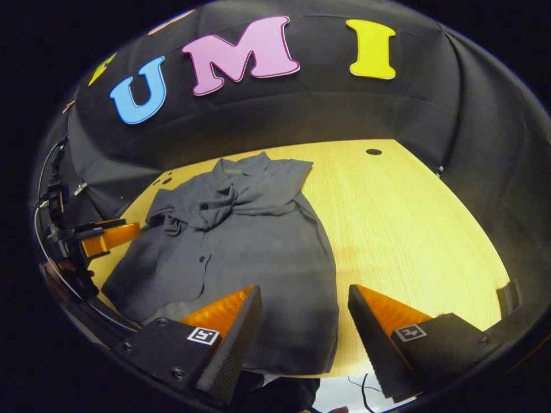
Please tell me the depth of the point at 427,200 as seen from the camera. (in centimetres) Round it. 30
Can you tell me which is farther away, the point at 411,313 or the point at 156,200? point at 156,200
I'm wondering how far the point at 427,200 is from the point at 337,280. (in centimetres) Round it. 29
